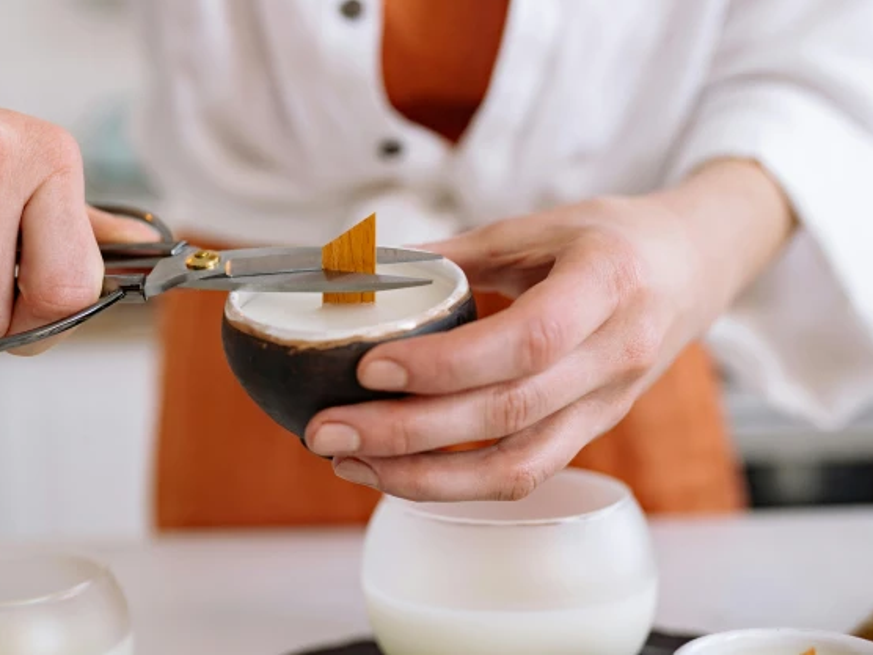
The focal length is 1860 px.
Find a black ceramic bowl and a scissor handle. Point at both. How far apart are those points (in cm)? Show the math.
Black ceramic bowl: at (330, 338), depth ≈ 60.4 cm
Scissor handle: at (41, 329), depth ≈ 60.8 cm
Offset in the image plane ≈ 9.5 cm
Depth offset = 60.8 - 60.4 = 0.4 cm
Straight-line distance = √(offset in the image plane² + depth offset²) = √(9.5² + 0.4²) = 9.5 cm
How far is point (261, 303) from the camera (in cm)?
65.4
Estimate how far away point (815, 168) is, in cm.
89.3
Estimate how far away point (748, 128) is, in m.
0.892
